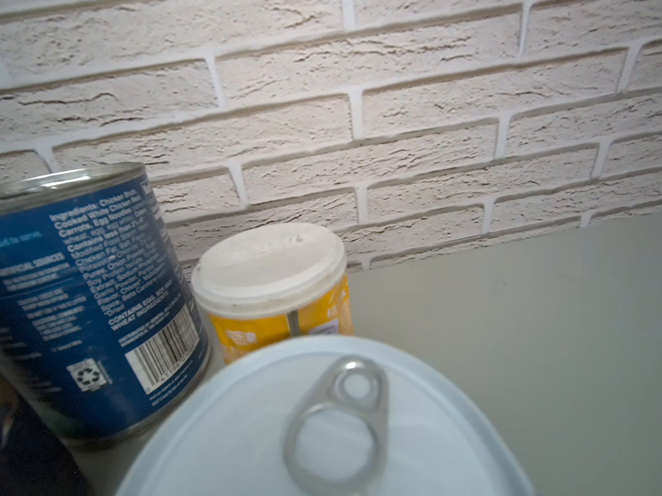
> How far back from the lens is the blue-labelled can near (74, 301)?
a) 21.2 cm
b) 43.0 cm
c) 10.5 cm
c
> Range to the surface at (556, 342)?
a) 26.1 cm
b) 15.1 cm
b
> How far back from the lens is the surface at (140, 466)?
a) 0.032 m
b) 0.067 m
b
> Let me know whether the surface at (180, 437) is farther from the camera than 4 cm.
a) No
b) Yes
b
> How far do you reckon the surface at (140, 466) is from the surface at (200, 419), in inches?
0.7 in
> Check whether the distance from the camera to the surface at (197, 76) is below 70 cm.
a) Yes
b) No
a
